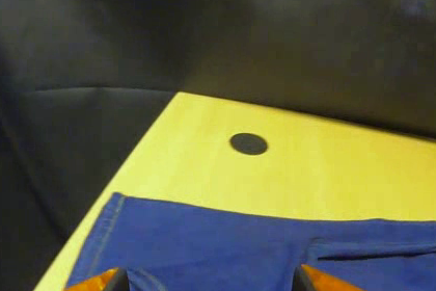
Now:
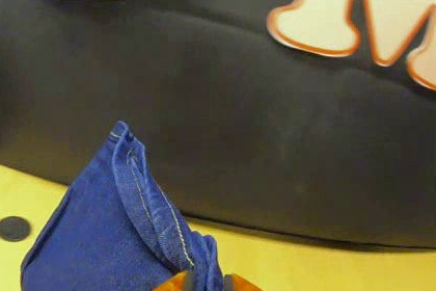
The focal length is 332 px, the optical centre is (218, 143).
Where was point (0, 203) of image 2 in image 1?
[218, 124]
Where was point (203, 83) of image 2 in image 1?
[420, 6]
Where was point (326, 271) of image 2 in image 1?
out of view
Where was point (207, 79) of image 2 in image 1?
[422, 3]
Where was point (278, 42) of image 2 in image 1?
out of view
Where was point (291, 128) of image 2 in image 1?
out of view
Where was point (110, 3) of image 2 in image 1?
out of view
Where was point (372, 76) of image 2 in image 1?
out of view
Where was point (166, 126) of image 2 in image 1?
[390, 41]
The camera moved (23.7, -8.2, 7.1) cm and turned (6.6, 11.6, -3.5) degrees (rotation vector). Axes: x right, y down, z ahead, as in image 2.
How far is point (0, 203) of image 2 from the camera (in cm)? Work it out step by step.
In image 1: (218, 124)
Lens distortion: too large to triangulate
Depth ≈ 42.4 cm
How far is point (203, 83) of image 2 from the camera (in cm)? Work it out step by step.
In image 1: (420, 6)
Lens distortion: too large to triangulate
Depth ≈ 38.4 cm
